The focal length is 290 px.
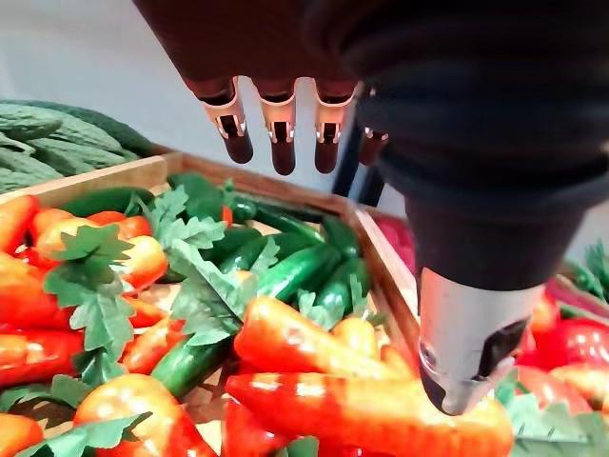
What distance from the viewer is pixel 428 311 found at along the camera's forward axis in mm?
73

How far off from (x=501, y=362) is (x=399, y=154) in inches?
2.24

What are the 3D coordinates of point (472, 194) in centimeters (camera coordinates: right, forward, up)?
(2.5, 4.6, 0.7)

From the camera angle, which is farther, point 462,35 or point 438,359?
point 438,359

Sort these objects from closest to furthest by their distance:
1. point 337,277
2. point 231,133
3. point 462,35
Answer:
point 462,35 < point 231,133 < point 337,277

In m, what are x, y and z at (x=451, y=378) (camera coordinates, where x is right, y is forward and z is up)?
(0.038, 0.080, -0.039)

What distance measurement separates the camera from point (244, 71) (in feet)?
0.28

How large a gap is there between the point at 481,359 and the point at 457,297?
21mm

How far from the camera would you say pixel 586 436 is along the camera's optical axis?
0.14 meters

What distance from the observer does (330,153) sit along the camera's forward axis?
0.20m

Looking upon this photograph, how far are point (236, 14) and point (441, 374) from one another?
0.341 feet

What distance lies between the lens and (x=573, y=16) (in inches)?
1.46

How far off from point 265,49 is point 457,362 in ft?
0.31

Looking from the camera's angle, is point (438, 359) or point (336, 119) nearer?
point (438, 359)

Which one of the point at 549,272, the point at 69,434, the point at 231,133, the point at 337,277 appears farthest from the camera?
the point at 337,277

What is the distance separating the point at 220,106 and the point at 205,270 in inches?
4.17

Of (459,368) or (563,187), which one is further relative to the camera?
(459,368)

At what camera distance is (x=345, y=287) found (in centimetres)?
31.1

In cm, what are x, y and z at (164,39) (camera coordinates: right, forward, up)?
(-4.2, 8.1, 5.5)

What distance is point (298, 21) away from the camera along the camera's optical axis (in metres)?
0.06

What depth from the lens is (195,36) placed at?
0.242 feet

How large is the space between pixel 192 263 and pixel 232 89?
11.4 cm

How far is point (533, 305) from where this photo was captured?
6.2 cm
